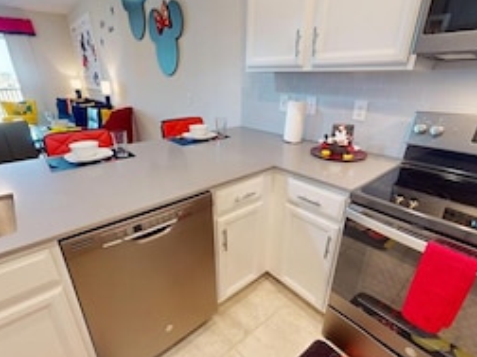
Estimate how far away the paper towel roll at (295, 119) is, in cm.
176.3
